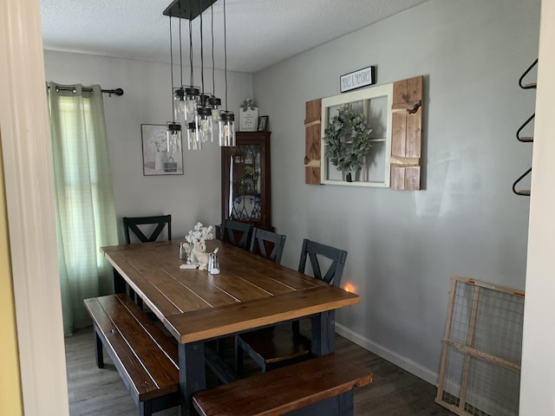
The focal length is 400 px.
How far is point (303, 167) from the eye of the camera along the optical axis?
12.9 feet

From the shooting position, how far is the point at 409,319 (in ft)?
9.57

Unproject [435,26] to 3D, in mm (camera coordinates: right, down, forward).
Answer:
(1028, -1180, 2604)

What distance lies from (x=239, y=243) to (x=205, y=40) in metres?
1.76

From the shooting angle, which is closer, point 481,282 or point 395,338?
point 481,282

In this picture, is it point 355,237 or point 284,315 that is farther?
point 355,237

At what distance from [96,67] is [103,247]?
175 centimetres

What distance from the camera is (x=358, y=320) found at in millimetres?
3408

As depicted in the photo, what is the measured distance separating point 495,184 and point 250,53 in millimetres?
2549

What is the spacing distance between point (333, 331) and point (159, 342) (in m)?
1.02

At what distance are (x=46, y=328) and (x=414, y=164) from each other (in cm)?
249

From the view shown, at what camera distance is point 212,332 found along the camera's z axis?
1.74m

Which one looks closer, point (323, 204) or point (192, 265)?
point (192, 265)

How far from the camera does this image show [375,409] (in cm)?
247

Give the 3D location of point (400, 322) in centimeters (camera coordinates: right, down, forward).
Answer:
(92, 86, 300)

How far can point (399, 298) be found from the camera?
299 centimetres

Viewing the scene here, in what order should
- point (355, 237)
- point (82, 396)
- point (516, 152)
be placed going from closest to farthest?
point (516, 152), point (82, 396), point (355, 237)

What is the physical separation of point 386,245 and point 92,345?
102 inches

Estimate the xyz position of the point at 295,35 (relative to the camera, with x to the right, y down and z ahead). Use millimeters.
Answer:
(148, -1437, 3348)

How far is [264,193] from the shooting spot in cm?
446

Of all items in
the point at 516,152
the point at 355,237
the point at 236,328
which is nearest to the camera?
the point at 236,328

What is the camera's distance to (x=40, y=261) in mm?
695

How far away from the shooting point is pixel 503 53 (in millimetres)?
2250
